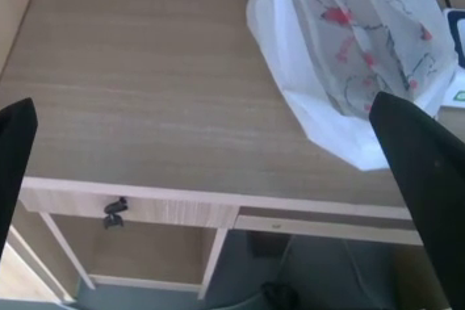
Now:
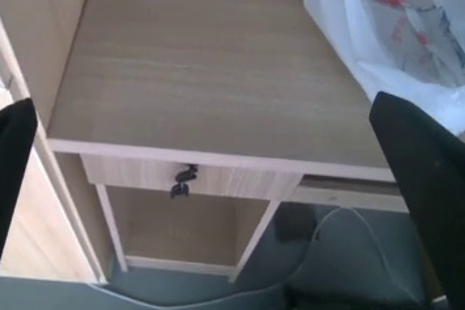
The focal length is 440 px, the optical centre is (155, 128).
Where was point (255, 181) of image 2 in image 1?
[193, 212]
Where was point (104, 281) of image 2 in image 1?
[70, 300]
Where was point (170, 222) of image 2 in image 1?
[136, 239]
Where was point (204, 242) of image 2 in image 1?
[170, 259]
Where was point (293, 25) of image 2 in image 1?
[236, 45]
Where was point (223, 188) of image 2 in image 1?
[163, 217]
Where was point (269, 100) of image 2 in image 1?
[204, 127]
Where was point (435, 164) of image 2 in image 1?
on the gripper
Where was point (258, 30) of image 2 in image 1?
[198, 52]
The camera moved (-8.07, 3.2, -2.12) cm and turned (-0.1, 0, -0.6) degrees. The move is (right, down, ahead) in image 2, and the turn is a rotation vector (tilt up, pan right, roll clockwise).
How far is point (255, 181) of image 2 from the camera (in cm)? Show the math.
Same point in image 1: (193, 212)
Lens distortion: small
Corrected for the turn = (193, 212) rotated by (0.1, 0, 0.6) degrees = (192, 212)
Disparity in x = 192 - 255 = -63 px
Pixels from centre = 192 - 155 = 37 px
Depth = (focal length · move right - pixels from centre · move ahead) / disparity = (440 · (-8.07) - 37 · (-2.12)) / (-63) = (-3550.8 - (-78.44)) / (-63) = -3472.36 / (-63) = 55.1 cm
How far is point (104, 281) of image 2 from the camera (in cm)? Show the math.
Same point in image 1: (70, 300)
Lens distortion: small
Corrected for the turn = (70, 300) rotated by (0.1, 0, 0.6) degrees = (68, 298)
Disparity in x = 68 - 104 = -36 px
Pixels from centre = 68 - 155 = -87 px
Depth = (focal length · move right - pixels from centre · move ahead) / disparity = (440 · (-8.07) - (-87) · (-2.12)) / (-36) = (-3550.8 - 184.44) / (-36) = -3735.24 / (-36) = 103.8 cm
